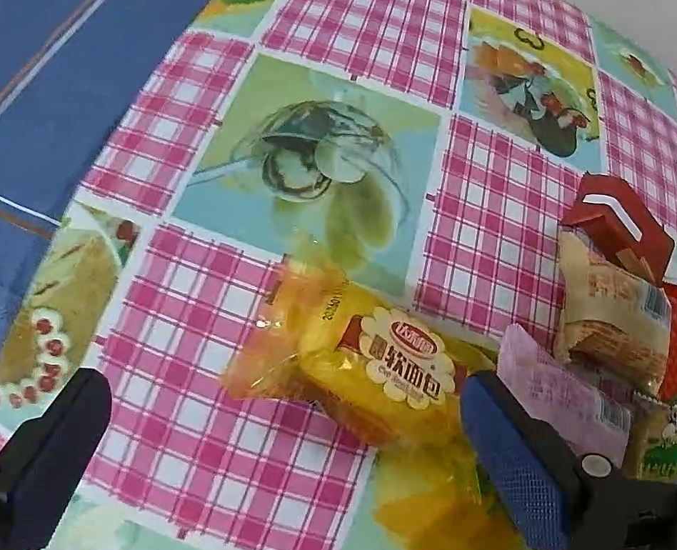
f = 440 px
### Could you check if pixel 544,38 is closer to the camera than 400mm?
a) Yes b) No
a

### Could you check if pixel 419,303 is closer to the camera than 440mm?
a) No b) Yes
b

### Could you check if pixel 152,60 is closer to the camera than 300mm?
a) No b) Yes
b

